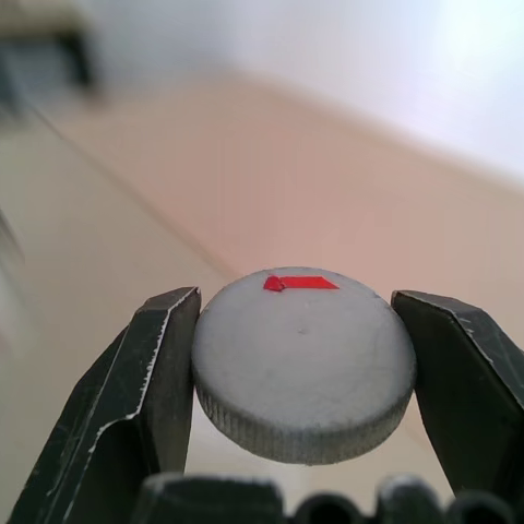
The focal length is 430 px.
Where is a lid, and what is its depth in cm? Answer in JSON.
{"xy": [302, 360], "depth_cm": 8.3}
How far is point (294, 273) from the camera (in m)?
0.106
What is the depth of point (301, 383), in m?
0.079
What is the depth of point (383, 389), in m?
0.078
